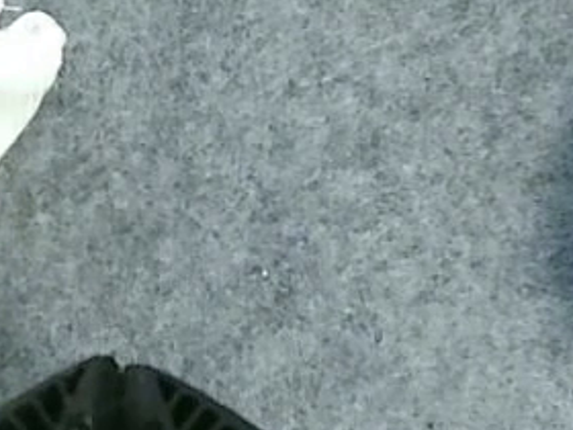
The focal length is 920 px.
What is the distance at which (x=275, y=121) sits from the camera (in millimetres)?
178

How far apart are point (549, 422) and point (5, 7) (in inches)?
5.14

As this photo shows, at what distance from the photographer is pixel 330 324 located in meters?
0.176

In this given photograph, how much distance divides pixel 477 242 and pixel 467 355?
0.070 feet

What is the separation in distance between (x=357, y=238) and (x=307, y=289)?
0.014 meters

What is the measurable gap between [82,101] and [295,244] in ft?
0.165

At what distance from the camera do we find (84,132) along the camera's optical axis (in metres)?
0.179

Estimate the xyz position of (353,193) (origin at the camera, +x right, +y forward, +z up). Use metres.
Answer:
(0.013, 0.177, 0.004)

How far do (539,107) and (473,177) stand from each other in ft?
0.058

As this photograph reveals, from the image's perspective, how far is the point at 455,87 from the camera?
0.177m

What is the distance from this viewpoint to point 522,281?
175mm

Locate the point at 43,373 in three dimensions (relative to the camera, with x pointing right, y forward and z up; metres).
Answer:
(-0.047, 0.176, -0.031)

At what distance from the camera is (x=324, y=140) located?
0.582ft

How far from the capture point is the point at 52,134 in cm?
17.9

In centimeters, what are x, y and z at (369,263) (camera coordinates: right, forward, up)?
(1.6, 17.6, -0.9)

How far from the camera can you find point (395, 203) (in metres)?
0.176

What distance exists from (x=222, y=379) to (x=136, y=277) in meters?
0.026

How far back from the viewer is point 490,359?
0.572 feet
